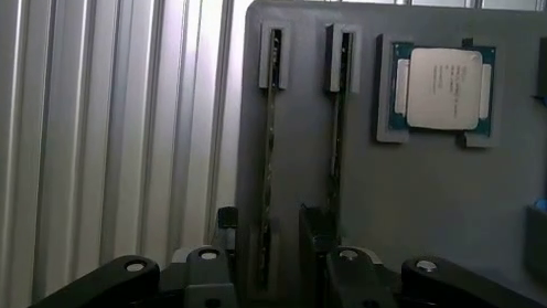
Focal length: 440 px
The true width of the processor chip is 4 cm.
